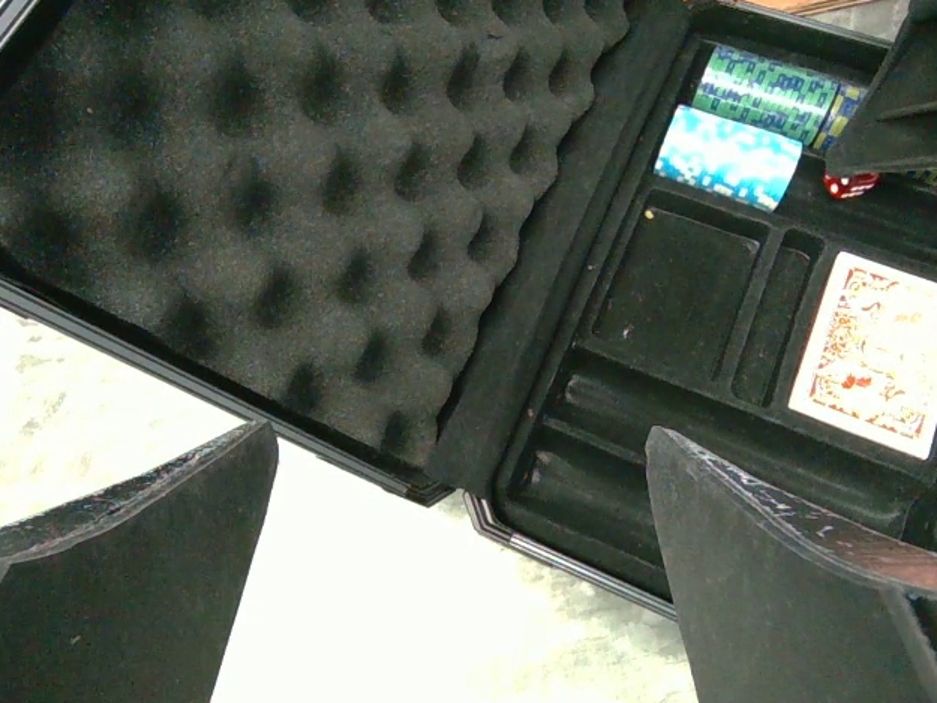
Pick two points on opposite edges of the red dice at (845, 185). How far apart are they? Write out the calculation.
Real span ≈ 2.4 cm
Opposite edges: (825, 186), (874, 185)
Apparent span = √((874 - 825)² + (186 - 185)²) = 49 px
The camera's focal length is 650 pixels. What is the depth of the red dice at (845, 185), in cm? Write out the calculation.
Depth = focal length · real span / apparent span = 650 · 2.4 / 49 = 31.8 cm
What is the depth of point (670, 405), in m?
0.326
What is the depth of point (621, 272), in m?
0.358
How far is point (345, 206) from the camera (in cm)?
25.1
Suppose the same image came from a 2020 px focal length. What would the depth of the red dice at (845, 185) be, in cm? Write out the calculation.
Depth = focal length · real span / apparent span = 2020 · 2.4 / 49 = 98.9 cm
